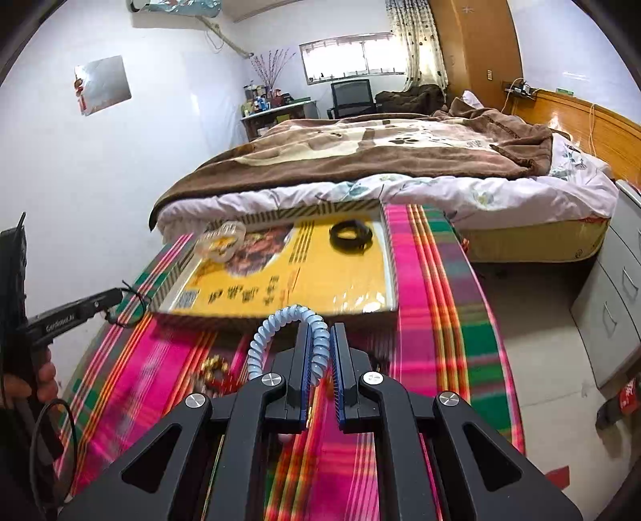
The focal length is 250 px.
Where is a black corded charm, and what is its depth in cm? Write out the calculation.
Position in the image: (361, 234)
Endpoints: (330, 237), (372, 234)
Size in pixels = sqrt((372 - 330)^2 + (237 - 234)^2) = 42 px
True size ≈ 6.1 cm
Depth = focal length * true size / size in pixels = 250 * 6.1 / 42 = 36.3 cm
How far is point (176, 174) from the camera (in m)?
1.525
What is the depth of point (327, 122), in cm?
173.0
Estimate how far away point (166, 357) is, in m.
0.257
